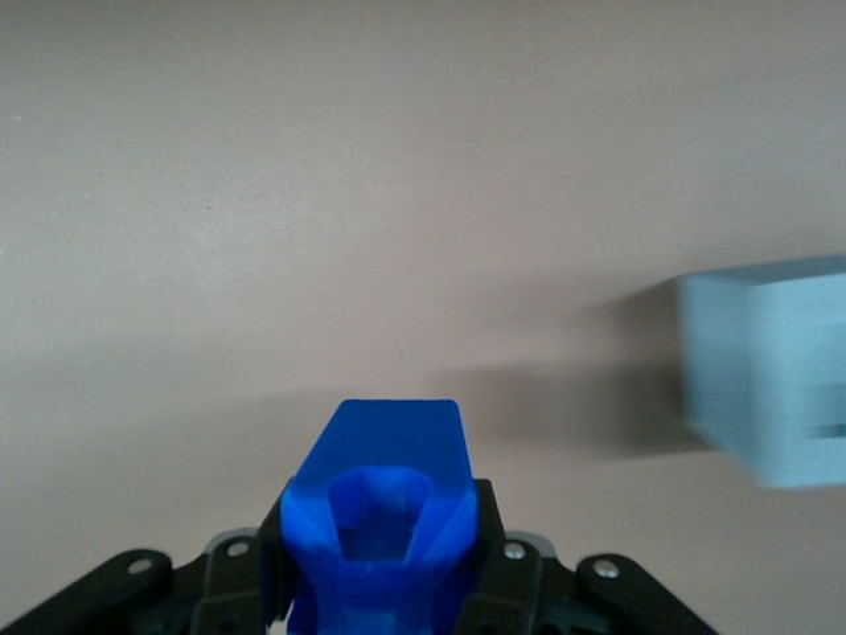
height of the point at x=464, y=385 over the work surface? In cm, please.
0.0

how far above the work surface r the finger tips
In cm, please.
14.3

